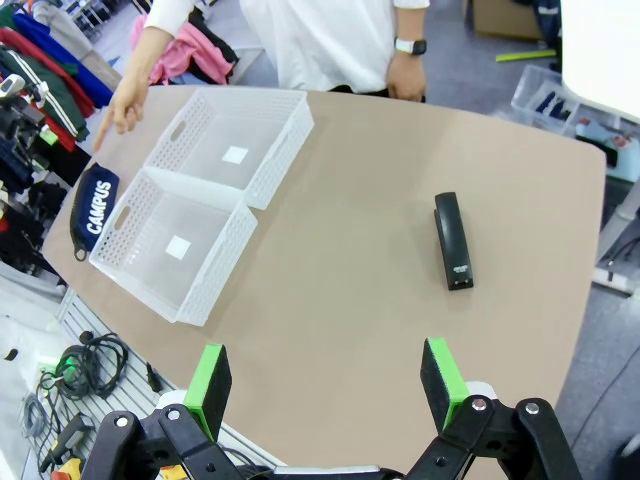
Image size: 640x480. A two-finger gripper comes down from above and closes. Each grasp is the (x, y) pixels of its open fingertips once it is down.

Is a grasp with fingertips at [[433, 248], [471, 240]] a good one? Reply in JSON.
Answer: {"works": true}

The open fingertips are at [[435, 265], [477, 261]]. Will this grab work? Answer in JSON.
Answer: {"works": true}

